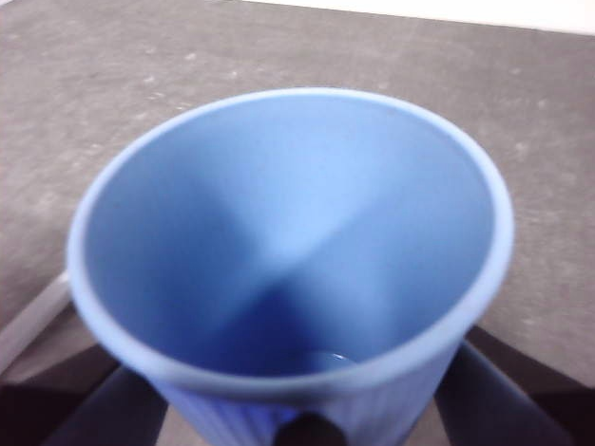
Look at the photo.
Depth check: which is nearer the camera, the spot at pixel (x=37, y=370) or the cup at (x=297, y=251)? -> the cup at (x=297, y=251)
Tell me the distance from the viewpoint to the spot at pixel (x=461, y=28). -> ~22.3 inches
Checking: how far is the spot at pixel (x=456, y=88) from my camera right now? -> ~18.3 inches
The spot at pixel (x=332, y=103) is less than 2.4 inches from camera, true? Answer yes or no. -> no
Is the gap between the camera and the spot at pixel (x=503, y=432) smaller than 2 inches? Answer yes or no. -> no
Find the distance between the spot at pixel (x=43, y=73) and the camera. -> ~21.2 inches
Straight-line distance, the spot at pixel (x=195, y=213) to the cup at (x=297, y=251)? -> ~1.4 inches
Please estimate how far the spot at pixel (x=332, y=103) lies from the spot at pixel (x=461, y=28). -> ~21.8 inches
